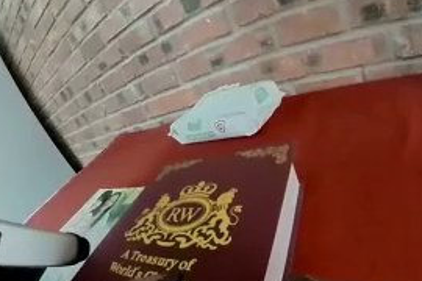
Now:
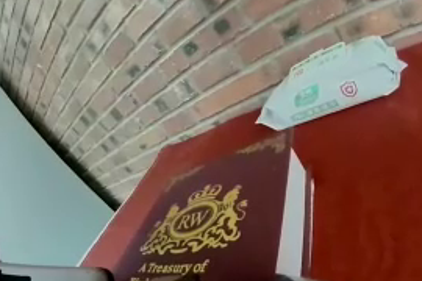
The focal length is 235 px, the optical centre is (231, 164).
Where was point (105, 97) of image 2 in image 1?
[80, 81]
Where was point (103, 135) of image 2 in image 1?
[77, 111]
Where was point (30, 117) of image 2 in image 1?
[20, 82]
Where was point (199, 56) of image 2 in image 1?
[149, 67]
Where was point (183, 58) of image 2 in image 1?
[138, 65]
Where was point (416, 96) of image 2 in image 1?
[265, 142]
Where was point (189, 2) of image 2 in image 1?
[144, 22]
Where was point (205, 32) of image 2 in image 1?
[154, 49]
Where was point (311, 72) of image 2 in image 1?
[207, 105]
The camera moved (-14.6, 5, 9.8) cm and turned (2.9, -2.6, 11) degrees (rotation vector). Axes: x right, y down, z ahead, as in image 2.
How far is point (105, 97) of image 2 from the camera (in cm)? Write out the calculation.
In image 1: (80, 81)
Lens distortion: too large to triangulate
Estimated depth ≈ 62.8 cm
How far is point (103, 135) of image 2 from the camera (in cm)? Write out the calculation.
In image 1: (77, 111)
Lens distortion: too large to triangulate
Estimated depth ≈ 75.2 cm
